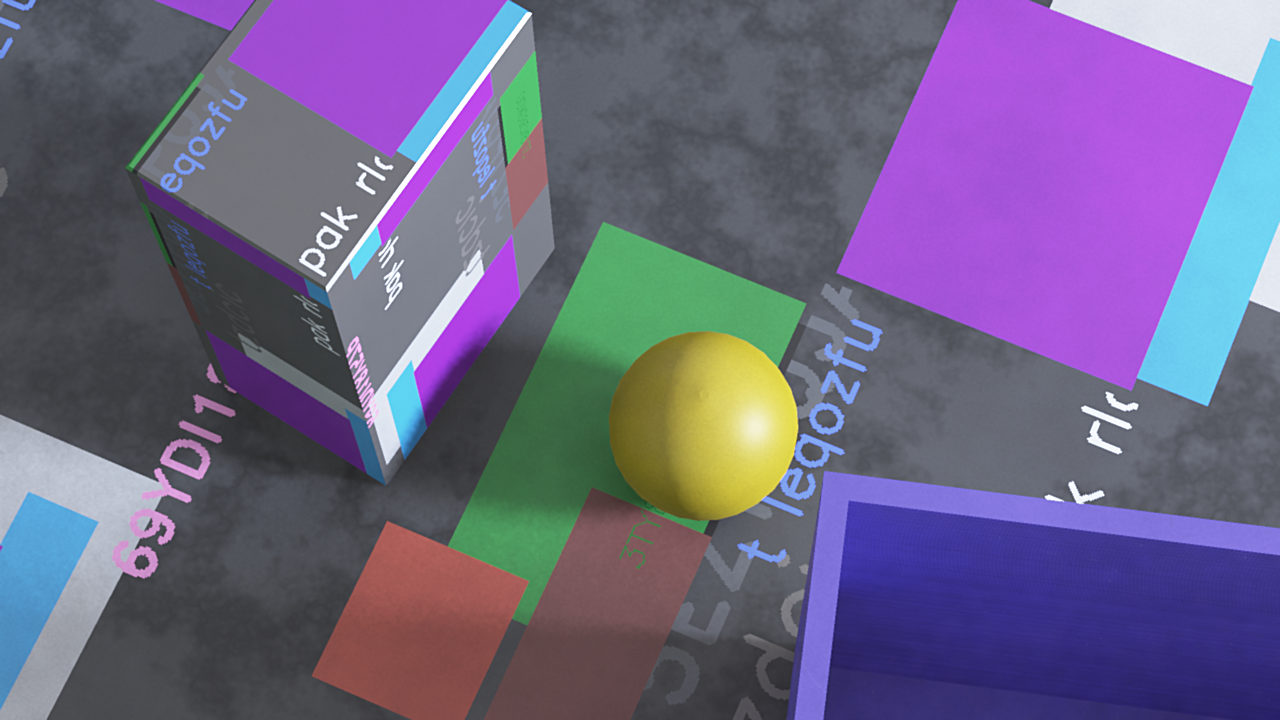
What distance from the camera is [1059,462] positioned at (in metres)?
0.89

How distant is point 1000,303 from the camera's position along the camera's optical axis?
0.91 m

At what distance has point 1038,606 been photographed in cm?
77.0

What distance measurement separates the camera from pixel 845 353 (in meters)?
0.90

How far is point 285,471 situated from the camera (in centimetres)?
88.8

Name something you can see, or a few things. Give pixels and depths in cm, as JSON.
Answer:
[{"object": "box", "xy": [354, 208], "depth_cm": 73.9}]

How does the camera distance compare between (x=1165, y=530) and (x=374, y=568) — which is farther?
(x=374, y=568)

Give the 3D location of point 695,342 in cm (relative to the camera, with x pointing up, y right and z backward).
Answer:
(0.5, 1.6, -84.8)

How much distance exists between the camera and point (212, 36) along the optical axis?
939 mm

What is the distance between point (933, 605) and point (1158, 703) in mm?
105

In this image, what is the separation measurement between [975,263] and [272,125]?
0.26m

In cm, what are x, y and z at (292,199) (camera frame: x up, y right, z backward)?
(4.1, -9.0, -74.0)

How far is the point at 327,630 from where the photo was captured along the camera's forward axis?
871 millimetres

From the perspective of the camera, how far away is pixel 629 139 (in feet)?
3.04

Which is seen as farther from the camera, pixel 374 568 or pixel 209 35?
pixel 209 35

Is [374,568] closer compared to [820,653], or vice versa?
[820,653]

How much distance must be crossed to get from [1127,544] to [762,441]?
0.16 metres

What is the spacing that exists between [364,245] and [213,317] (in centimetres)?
10.6
